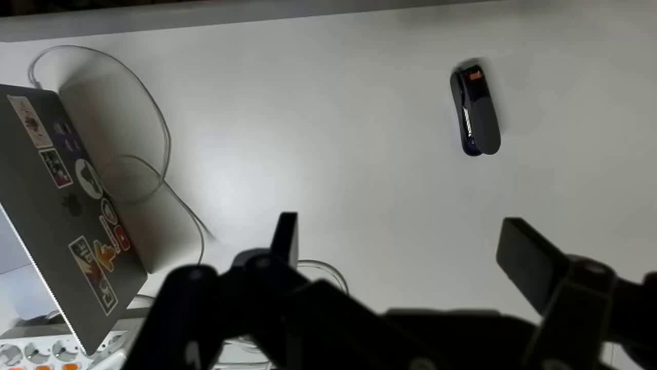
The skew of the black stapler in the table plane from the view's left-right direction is 73 deg.
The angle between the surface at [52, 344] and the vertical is 89 deg.
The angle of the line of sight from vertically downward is 14 deg.
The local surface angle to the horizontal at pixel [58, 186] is 82 deg.
